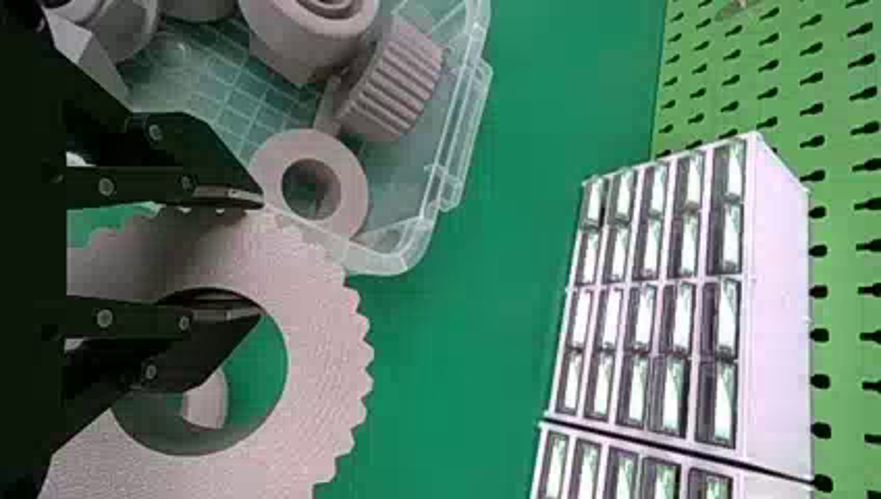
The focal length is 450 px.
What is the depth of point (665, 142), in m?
0.748
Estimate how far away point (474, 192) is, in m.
0.536
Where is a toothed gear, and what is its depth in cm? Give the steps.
Pixel: (393, 77)
Edges: (357, 131), (425, 36)
Apparent span = sqrt((425 - 357)^2 + (131 - 36)^2) = 117 px
True span ≈ 9.8 cm
Distance = focal length * true span / apparent span = 450 * 9.8 / 117 = 37.7 cm
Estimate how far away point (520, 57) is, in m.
0.614
